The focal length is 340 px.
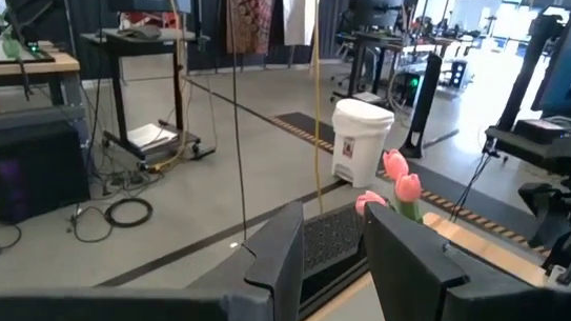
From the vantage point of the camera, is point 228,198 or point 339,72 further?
point 339,72

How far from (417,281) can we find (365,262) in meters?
0.709

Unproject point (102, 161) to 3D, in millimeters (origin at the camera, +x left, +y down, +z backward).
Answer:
(1431, 9, -2732)

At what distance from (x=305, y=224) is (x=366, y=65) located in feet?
13.142

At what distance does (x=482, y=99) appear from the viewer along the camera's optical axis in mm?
4786

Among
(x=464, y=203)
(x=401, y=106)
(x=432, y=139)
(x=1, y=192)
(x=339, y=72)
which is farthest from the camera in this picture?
(x=339, y=72)

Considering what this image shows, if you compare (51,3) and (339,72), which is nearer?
(51,3)

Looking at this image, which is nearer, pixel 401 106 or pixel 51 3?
pixel 51 3

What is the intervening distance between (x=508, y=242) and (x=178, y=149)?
259.3cm

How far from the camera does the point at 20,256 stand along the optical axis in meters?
1.823

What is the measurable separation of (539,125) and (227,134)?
2.854 meters

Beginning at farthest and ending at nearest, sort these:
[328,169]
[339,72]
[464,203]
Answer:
[339,72] → [328,169] → [464,203]

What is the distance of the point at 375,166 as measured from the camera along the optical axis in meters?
2.835

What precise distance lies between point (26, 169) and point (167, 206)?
0.803m

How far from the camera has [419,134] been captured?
11.335ft

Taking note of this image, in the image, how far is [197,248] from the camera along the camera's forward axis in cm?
198.3

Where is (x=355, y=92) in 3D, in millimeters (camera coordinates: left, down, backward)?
(-992, -958, -4742)

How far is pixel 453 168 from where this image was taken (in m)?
3.236

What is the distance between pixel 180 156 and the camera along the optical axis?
2.926m

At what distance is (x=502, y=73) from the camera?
14.852 ft

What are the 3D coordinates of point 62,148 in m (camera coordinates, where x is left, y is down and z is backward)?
(1.337, -0.069, -2.101)

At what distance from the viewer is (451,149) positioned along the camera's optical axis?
364.7 centimetres

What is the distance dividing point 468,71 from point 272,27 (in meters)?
3.249
